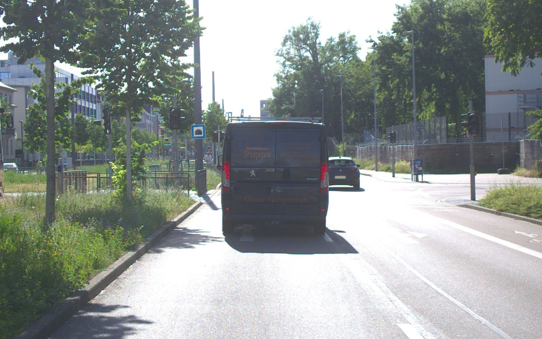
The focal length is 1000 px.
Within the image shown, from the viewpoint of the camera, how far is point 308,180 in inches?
718

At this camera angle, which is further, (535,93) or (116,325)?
(535,93)

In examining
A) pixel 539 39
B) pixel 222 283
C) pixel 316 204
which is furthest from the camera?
pixel 539 39

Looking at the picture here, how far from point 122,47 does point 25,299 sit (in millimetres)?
16093

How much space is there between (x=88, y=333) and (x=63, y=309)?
51 centimetres

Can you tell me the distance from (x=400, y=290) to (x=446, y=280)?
1227 millimetres

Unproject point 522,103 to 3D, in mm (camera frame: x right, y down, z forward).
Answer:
(19033, -4991, 75874)

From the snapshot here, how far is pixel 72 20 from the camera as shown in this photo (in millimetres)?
15419

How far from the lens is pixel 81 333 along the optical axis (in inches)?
339

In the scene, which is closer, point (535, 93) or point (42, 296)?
point (42, 296)

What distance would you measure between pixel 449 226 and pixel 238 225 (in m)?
5.63

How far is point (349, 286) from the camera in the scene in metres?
11.8

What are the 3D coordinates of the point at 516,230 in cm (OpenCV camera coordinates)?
(512, 127, 2090)

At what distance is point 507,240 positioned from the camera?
18536 millimetres

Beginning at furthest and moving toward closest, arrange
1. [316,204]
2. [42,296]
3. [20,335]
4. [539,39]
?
[539,39], [316,204], [42,296], [20,335]

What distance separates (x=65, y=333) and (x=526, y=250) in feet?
33.5

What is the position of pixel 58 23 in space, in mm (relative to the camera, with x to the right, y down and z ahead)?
(-3286, -2240, 15483)

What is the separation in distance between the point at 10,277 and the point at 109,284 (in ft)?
4.78

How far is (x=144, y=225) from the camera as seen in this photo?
1742 cm

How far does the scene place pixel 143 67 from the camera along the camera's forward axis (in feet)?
81.5

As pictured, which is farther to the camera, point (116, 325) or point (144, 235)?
point (144, 235)

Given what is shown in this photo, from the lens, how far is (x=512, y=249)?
16.8m

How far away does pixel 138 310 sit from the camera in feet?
32.4
